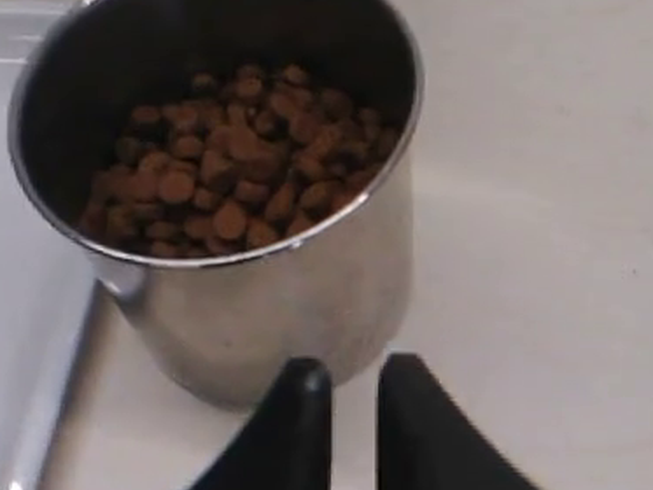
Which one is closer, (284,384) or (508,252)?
(284,384)

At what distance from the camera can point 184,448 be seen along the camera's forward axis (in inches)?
8.66

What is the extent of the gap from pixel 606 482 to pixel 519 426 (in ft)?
0.08

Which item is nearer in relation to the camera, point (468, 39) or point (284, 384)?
point (284, 384)

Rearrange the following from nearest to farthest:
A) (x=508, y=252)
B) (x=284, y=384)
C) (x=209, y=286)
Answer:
(x=284, y=384), (x=209, y=286), (x=508, y=252)

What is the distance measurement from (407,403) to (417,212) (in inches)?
6.03

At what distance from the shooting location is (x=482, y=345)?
0.748ft

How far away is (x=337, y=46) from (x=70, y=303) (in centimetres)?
10.4

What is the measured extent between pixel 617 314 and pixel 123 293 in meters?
0.13

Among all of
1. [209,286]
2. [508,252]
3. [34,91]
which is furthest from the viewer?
[508,252]

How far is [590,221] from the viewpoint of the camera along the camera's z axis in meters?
0.24

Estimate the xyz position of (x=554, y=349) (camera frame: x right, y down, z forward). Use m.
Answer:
(0.059, 0.027, 0.226)

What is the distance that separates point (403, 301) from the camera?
22.7 cm

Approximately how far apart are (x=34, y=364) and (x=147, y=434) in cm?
3.8

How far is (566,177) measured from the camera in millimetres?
254

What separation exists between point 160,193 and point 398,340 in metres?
0.08

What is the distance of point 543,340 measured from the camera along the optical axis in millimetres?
227

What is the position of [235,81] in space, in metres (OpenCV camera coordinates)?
(-0.024, -0.043, 0.224)

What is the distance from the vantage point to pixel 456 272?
0.24 metres

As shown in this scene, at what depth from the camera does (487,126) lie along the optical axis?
266mm

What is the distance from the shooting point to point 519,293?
235 millimetres

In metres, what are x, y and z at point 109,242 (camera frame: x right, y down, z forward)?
(-0.049, -0.001, 0.195)

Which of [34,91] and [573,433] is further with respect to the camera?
[573,433]
